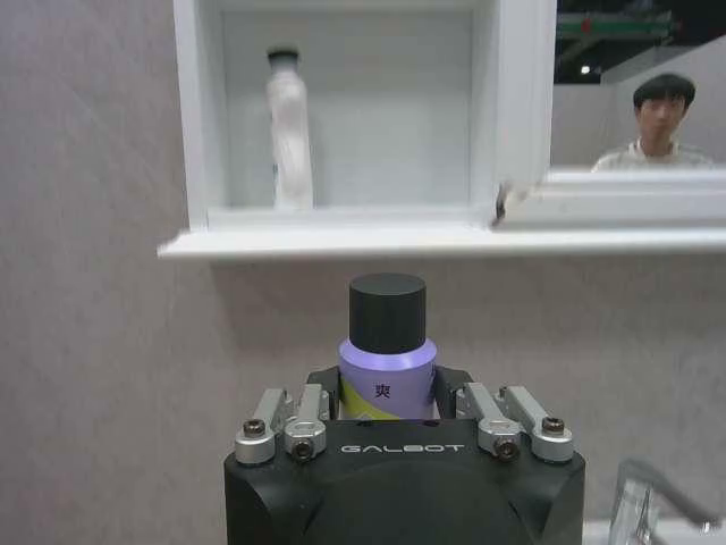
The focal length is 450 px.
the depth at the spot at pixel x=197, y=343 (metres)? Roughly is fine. 0.53 metres
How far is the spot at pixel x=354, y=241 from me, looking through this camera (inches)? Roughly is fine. 15 inches
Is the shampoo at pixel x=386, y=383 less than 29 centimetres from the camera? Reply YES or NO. YES
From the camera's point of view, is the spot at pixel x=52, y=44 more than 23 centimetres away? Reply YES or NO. YES
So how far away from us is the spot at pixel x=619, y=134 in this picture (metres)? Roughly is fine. 0.42 metres
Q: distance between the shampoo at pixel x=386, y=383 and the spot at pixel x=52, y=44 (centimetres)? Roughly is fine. 53 centimetres
